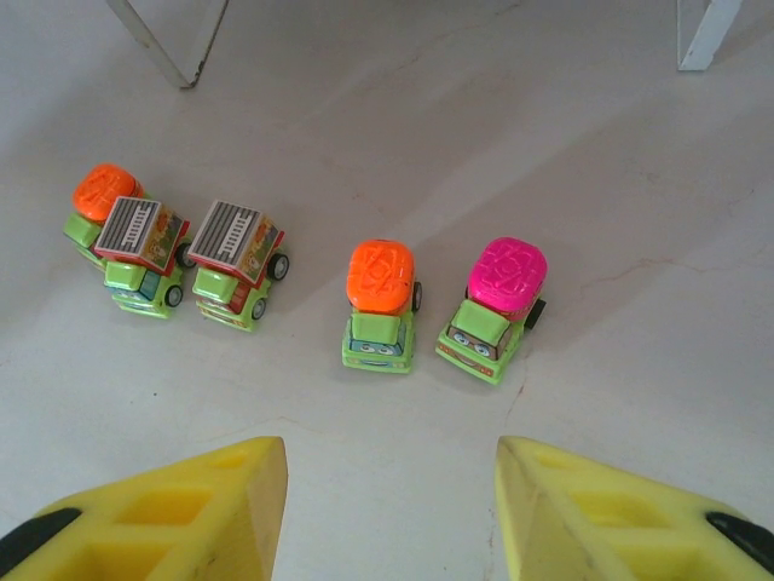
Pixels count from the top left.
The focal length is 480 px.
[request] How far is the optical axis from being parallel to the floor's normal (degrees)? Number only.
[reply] 24
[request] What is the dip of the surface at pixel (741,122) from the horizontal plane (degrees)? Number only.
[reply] 0
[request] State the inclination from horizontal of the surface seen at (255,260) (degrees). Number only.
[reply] 90
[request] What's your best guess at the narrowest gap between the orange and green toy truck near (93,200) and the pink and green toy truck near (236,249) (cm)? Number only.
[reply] 5.3
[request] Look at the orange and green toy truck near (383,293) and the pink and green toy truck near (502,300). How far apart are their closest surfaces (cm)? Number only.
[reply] 0.9
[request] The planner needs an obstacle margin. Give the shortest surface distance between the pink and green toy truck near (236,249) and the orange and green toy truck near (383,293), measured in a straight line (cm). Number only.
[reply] 4.4
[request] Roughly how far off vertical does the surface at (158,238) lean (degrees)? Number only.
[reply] 2
